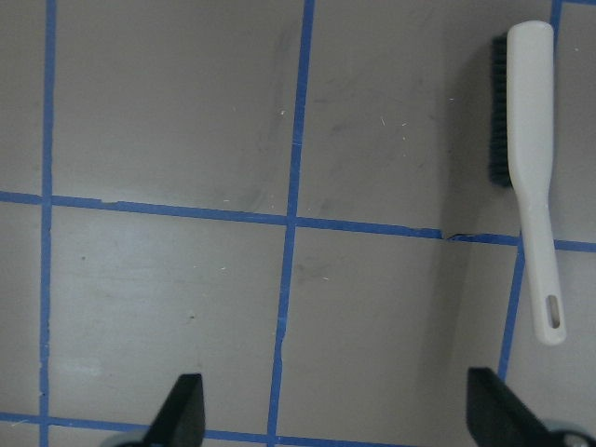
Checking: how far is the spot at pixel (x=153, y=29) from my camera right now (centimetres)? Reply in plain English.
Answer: The spot at pixel (x=153, y=29) sits about 40.8 cm away.
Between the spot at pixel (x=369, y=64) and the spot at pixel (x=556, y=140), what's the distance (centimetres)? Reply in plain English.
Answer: Around 20.3 cm.
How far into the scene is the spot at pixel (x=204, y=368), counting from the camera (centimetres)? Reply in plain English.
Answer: Estimated at 45.5 cm.
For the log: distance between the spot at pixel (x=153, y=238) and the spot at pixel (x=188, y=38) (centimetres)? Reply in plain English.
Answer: Approximately 19.8 cm.
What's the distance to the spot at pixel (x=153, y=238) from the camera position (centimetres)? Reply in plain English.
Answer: The depth is 43.6 cm.
